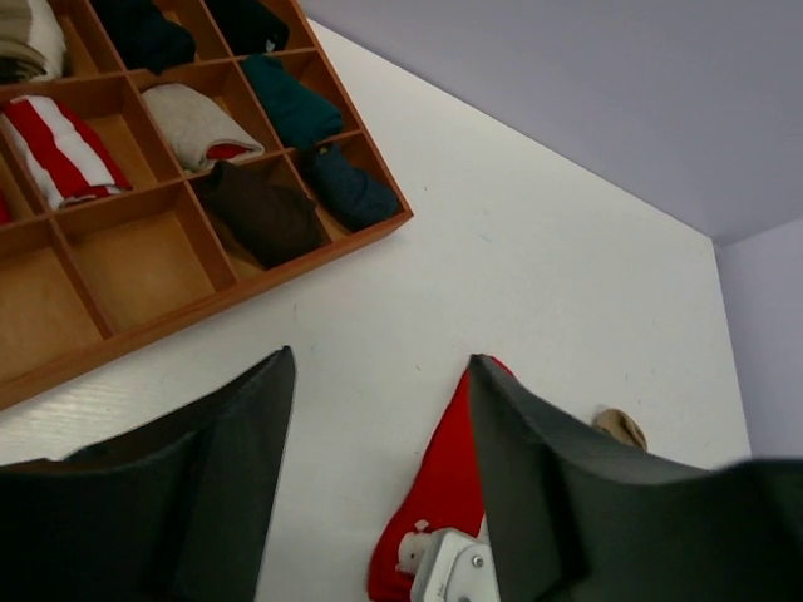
<question>Please say if the red sock at [444, 498] is on the left or right of the tool.
(1) left
(2) right</question>
<answer>(2)</answer>
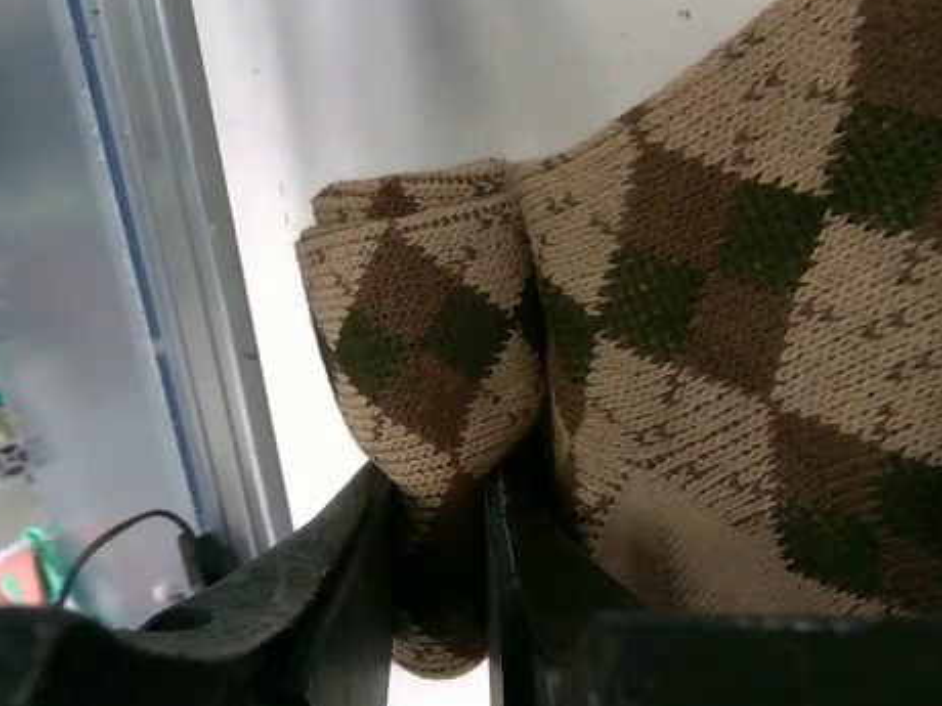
<question>Please say if the argyle sock roll at [822, 275] is on the left or right of the tool.
(1) right
(2) left</question>
<answer>(1)</answer>
